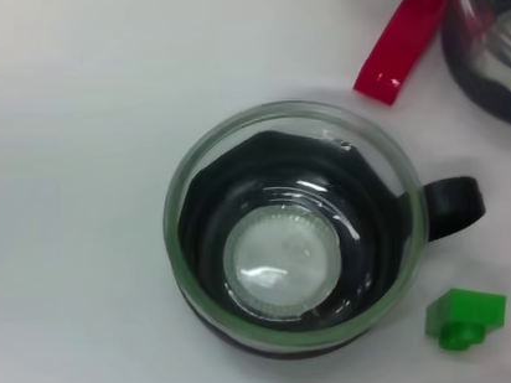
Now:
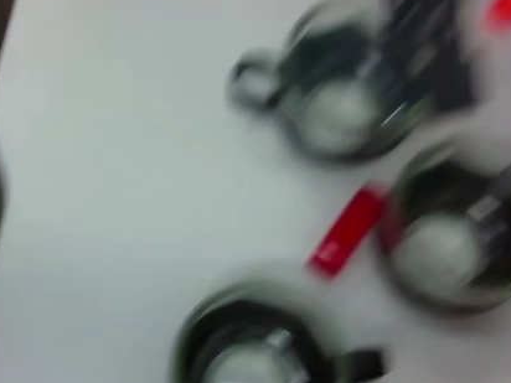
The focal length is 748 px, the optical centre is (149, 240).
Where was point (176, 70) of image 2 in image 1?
out of view
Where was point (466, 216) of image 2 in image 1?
out of view
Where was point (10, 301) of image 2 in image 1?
out of view
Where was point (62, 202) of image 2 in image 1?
[12, 54]
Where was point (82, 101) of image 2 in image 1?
out of view
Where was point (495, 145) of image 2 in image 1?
out of view
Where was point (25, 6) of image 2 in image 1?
out of view
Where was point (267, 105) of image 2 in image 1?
out of view
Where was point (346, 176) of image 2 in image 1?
out of view
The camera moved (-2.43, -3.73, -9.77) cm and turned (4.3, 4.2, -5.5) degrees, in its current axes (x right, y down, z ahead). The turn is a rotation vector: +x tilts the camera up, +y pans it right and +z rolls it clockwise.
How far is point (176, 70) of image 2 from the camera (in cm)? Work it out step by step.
Match in image 1: out of view, so can't triangulate
Depth ~ 42.5 cm
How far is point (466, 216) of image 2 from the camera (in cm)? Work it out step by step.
Match in image 1: out of view, so can't triangulate
Depth ~ 38.0 cm
